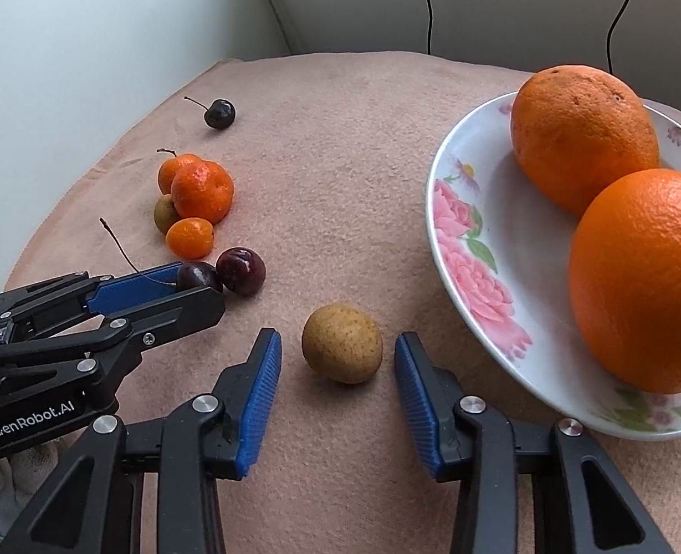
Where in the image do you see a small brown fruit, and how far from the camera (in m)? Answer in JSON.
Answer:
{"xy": [343, 351], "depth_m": 0.110}

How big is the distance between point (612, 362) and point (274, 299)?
0.136 metres

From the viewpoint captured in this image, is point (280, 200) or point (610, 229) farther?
point (280, 200)

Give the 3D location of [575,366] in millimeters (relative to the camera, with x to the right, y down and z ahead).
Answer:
(72, 29, 84)

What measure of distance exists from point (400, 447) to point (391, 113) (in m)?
0.203

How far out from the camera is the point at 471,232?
0.402ft

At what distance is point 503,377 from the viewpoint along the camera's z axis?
10.9cm

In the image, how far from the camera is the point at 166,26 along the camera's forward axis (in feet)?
1.009

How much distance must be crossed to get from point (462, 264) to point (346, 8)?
0.449 m

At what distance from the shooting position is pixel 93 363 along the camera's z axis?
85mm

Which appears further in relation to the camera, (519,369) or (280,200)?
(280,200)

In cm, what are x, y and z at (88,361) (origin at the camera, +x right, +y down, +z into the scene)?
(-8.0, 2.9, 8.5)

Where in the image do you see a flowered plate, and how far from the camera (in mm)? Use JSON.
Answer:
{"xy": [465, 247], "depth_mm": 116}

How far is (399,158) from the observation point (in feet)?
0.610

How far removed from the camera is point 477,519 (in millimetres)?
46

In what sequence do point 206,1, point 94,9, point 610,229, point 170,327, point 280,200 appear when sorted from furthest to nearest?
point 206,1 → point 94,9 → point 280,200 → point 170,327 → point 610,229

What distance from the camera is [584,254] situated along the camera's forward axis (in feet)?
0.266

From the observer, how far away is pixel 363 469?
0.342ft

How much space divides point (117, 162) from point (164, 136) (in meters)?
0.068
